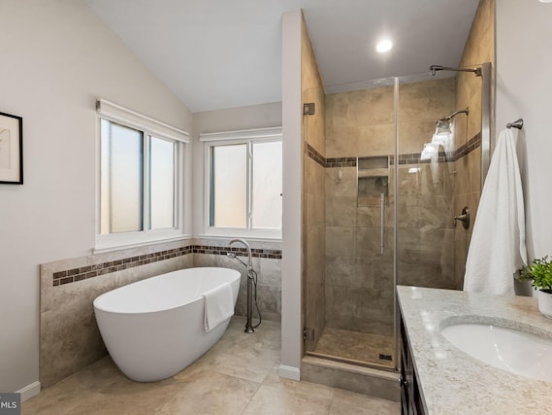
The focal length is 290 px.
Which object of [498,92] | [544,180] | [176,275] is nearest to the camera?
[544,180]

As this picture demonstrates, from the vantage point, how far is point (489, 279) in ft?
5.14

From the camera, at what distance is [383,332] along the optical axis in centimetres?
229

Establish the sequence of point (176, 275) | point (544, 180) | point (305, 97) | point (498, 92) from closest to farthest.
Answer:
point (544, 180) → point (498, 92) → point (305, 97) → point (176, 275)

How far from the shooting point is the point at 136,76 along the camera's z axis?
2627 mm

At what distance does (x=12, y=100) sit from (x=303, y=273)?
87.4 inches

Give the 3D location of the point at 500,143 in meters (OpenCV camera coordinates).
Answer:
(1.17, -0.34, 1.57)

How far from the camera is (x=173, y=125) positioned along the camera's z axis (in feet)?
10.2

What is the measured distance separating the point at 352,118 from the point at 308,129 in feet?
1.70

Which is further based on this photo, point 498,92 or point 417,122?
point 417,122

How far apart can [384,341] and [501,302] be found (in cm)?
123

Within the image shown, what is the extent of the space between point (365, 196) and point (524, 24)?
1.36 metres

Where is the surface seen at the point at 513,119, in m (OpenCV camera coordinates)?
(1.25, -0.47, 1.58)

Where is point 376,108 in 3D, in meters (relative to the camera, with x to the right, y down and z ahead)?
(0.82, -0.81, 2.40)

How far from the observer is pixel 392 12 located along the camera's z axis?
212cm

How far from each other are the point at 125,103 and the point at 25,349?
200 cm

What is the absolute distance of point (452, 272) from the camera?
216 cm

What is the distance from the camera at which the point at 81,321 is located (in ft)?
7.07

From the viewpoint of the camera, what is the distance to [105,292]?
2341 millimetres

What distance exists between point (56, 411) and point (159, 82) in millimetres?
2801

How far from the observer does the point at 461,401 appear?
560 mm

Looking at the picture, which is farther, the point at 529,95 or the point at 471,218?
the point at 471,218
